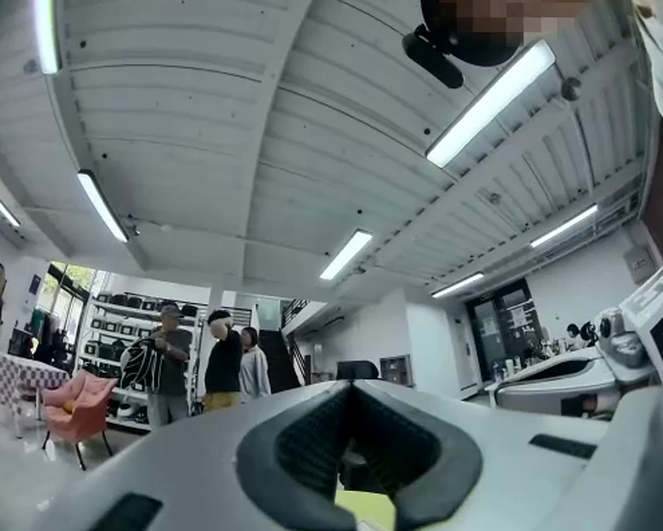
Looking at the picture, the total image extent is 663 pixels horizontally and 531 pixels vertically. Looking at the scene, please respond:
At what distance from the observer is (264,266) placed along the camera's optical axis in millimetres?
3441

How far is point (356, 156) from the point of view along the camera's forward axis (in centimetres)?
173.8

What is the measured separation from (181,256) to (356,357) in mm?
4271

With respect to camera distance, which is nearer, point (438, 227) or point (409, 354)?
point (438, 227)

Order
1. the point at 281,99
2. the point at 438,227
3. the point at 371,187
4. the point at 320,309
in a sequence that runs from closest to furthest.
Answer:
the point at 281,99, the point at 371,187, the point at 438,227, the point at 320,309

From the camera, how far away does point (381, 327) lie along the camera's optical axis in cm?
429.0

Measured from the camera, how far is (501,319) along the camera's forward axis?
387.9 cm

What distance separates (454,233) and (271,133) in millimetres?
2694

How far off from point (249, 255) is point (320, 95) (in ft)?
8.038

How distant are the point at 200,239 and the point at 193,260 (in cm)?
72.2

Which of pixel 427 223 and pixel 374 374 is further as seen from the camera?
pixel 427 223

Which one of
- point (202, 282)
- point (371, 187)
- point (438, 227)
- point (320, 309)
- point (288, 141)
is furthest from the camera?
point (320, 309)

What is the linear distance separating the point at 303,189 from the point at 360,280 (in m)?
2.131

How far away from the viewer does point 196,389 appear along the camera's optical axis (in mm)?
2532

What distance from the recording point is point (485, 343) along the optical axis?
4.052 m

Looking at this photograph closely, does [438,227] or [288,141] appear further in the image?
[438,227]

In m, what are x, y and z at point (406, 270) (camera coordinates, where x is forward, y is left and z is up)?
(3.694, -1.427, -0.078)

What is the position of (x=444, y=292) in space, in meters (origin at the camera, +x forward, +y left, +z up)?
(3.592, -2.204, -0.518)

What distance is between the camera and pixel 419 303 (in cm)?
410.8

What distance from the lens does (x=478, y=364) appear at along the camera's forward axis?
3.979 meters

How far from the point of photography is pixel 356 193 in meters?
2.134

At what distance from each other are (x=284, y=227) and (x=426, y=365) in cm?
366.1

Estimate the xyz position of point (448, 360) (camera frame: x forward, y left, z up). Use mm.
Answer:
(3801, -2595, -2098)
